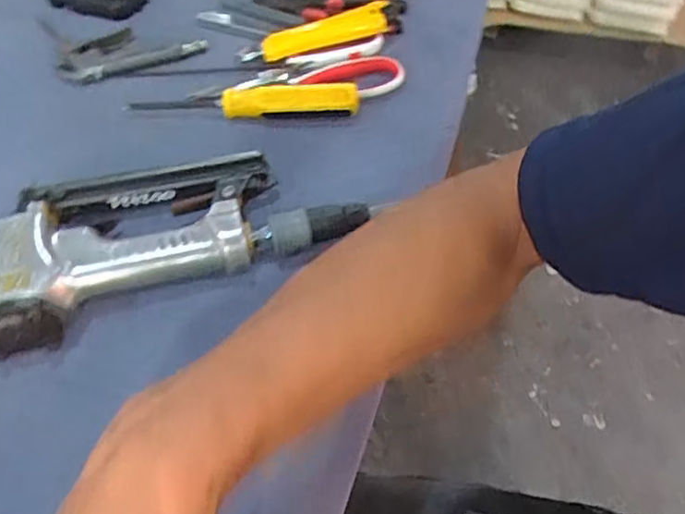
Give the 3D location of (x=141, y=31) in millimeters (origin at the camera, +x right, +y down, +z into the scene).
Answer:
(-197, -220, 596)

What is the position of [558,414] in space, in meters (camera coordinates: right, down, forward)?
(0.405, 0.294, 1.153)

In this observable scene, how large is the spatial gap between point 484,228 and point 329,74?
306 millimetres

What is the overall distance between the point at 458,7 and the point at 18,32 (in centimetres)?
46.3

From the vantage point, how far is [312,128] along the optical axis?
0.514 meters

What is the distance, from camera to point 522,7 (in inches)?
60.32

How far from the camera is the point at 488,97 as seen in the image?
1.481 meters

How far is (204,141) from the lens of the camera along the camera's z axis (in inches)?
20.64

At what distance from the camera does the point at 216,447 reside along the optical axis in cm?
21.5

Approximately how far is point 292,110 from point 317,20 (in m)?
0.123

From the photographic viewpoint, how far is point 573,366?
1183 millimetres

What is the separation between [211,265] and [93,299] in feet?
0.256

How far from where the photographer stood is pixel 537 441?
1.142 m

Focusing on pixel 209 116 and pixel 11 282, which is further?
pixel 209 116

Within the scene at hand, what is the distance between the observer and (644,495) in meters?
1.076

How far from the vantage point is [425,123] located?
0.532 m

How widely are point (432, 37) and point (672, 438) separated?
2.932ft

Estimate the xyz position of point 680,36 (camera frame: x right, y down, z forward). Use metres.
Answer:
(0.889, -0.579, 1.634)

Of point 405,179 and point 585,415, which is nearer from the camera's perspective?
point 405,179

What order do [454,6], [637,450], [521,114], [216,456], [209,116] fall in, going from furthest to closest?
1. [521,114]
2. [637,450]
3. [454,6]
4. [209,116]
5. [216,456]

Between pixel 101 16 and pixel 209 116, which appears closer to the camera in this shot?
pixel 209 116

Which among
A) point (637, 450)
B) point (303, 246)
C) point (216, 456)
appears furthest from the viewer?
point (637, 450)

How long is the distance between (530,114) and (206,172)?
1.355 m
